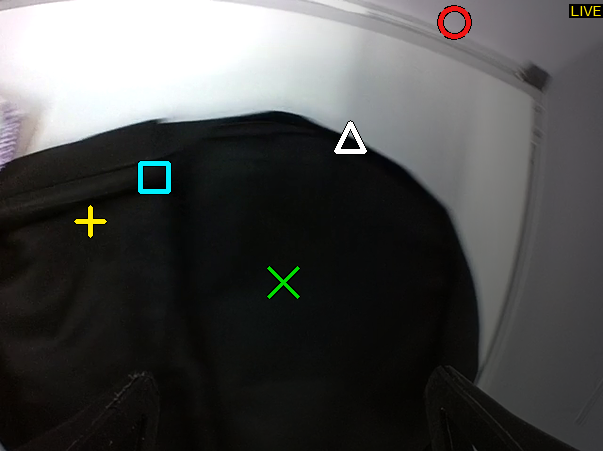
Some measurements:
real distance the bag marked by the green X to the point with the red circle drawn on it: 29.0 cm
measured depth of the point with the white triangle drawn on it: 24.1 cm
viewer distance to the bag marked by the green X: 22.8 cm
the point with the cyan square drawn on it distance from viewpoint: 22.6 cm
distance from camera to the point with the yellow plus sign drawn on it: 22.2 cm
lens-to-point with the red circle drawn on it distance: 24.7 cm
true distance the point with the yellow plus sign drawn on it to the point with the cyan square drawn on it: 6.6 cm
